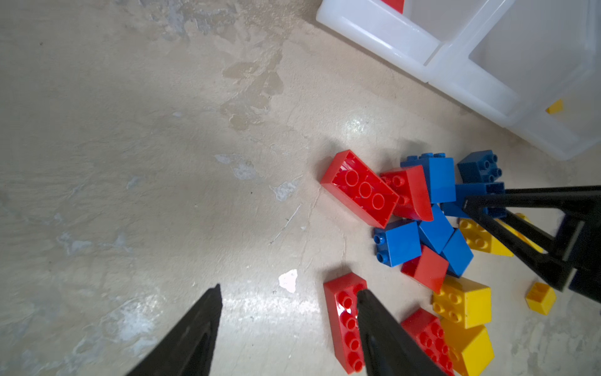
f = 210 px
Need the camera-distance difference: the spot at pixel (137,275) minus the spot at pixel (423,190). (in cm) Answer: -4.6 centimetres
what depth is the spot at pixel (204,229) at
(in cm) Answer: 15.5 centimetres
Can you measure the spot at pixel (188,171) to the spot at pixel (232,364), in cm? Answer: 13.8 centimetres
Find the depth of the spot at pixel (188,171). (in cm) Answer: 15.3 centimetres
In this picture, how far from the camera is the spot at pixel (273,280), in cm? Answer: 17.0 centimetres
